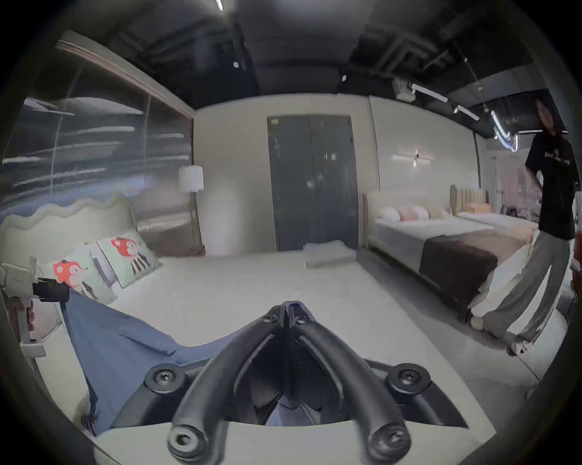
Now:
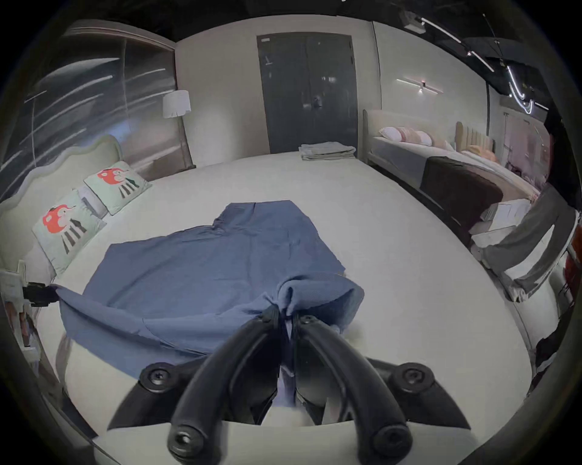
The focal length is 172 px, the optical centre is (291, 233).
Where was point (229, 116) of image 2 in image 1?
[238, 196]
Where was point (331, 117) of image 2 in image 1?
[333, 201]
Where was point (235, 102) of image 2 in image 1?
[245, 183]
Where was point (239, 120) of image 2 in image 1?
[248, 201]
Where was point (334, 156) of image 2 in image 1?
[336, 263]
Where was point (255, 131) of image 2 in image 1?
[262, 214]
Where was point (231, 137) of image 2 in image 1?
[239, 217]
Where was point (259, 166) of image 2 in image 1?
[266, 270]
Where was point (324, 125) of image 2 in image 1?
[327, 210]
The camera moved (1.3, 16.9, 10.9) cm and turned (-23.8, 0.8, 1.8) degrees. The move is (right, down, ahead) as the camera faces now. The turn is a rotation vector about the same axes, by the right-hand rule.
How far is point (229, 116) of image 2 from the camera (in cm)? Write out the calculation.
Same point in image 1: (238, 196)
Lens distortion: too large to triangulate
Estimated depth ≈ 213.1 cm
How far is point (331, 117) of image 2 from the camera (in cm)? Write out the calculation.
Same point in image 1: (333, 201)
Lens distortion: too large to triangulate
Estimated depth ≈ 224.2 cm
